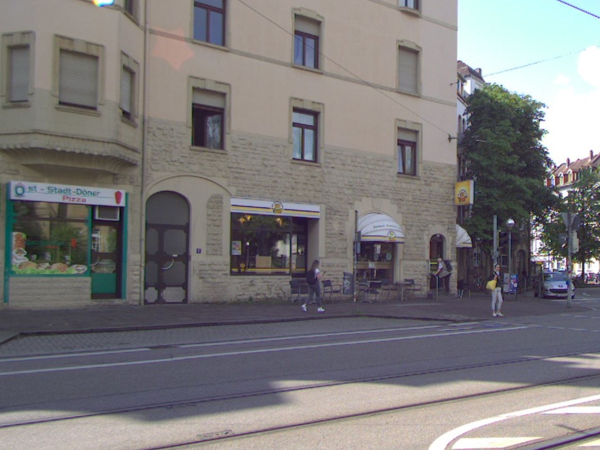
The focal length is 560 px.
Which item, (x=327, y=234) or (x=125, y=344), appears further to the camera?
(x=327, y=234)

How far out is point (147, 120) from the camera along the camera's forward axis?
61.4ft

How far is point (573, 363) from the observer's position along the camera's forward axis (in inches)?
307

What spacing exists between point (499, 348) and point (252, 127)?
43.7 ft

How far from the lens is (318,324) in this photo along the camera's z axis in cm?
1454

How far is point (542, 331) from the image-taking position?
12440mm

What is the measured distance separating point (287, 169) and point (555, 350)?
13.5 meters

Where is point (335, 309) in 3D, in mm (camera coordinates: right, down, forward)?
(1143, 2533, 17344)

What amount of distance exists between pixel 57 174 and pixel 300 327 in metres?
8.60

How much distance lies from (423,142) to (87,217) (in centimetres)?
1396

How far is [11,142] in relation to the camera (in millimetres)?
16298

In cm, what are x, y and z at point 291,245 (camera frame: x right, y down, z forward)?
(-34, 92, 2541)

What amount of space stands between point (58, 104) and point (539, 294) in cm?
2265

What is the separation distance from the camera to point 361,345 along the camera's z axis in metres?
10.3

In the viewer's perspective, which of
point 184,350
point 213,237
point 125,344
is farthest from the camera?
point 213,237

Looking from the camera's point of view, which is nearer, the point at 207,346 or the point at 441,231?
the point at 207,346

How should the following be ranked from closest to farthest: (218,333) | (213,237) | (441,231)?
(218,333), (213,237), (441,231)

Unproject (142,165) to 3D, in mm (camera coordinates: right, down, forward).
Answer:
(-4947, -1785, 18497)

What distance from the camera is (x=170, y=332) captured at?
13128 millimetres

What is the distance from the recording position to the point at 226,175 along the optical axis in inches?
781

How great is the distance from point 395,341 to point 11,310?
10488 mm

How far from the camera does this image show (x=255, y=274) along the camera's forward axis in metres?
20.1

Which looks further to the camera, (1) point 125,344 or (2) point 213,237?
(2) point 213,237
